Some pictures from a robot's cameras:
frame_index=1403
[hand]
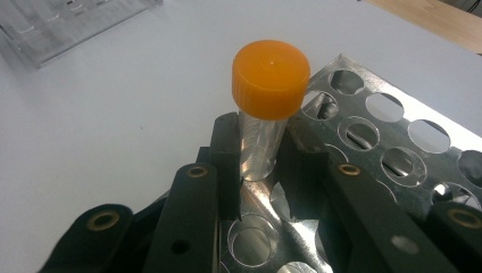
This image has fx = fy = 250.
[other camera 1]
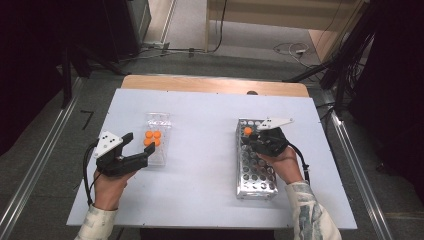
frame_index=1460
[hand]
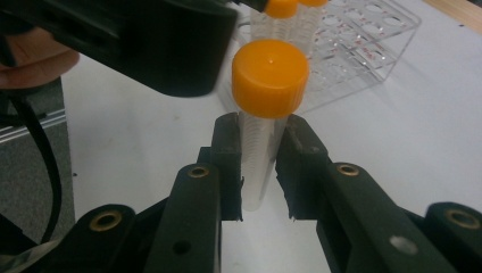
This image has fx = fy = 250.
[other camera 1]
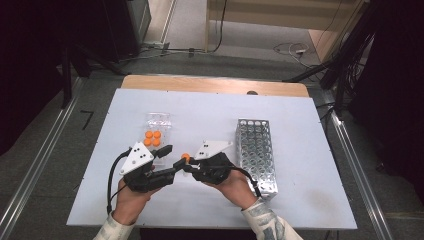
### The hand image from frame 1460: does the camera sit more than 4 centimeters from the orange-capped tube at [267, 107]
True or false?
True.

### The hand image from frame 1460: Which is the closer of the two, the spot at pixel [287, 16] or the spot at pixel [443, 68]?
The spot at pixel [287, 16].

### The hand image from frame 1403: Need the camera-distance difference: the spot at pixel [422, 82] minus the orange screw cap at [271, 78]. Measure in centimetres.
17.1 centimeters.

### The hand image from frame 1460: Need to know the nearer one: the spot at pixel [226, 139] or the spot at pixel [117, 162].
The spot at pixel [226, 139].

